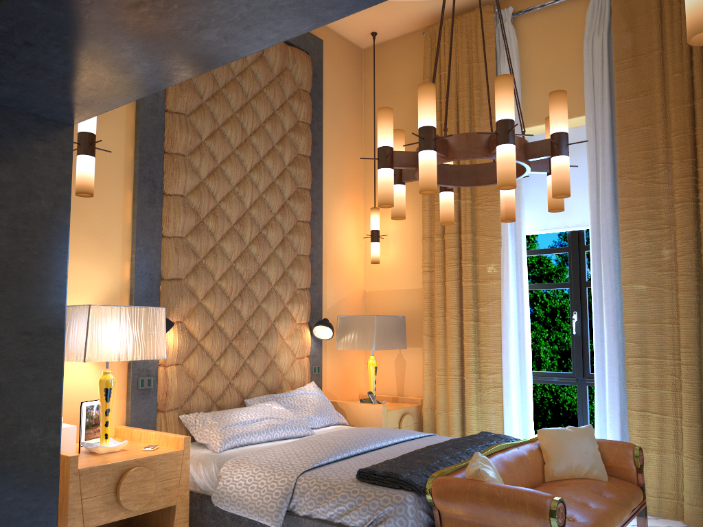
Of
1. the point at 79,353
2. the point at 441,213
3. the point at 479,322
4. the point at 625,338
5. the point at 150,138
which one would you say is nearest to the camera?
the point at 79,353

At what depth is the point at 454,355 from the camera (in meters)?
5.15

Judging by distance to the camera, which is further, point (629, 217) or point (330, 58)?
point (330, 58)

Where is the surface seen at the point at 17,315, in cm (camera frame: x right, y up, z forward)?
(-121, -14, 221)

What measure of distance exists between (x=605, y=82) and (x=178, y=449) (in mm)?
4008

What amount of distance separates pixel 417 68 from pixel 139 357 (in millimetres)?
3936

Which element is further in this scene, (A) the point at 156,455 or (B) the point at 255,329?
(B) the point at 255,329

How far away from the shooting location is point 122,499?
3.06 m

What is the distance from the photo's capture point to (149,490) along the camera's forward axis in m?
3.19

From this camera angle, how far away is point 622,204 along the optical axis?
177 inches

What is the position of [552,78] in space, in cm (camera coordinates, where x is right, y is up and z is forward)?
(167, 164, 503)

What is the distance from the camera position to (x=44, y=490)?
7.39 feet

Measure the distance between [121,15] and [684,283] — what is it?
390cm

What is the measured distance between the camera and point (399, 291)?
19.0 ft

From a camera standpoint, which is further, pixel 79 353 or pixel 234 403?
pixel 234 403

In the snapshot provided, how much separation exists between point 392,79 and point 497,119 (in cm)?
342

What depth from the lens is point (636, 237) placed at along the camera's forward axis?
4.41 metres

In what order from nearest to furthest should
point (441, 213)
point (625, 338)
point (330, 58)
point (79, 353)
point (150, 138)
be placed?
point (79, 353) → point (441, 213) → point (150, 138) → point (625, 338) → point (330, 58)

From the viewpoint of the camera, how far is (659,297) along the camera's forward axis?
431 centimetres

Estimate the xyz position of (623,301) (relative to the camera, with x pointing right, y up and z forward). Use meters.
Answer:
(1.99, -0.19, 4.46)

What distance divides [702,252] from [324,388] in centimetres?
317

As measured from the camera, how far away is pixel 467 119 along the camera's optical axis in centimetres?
527

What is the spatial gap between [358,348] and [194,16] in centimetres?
383
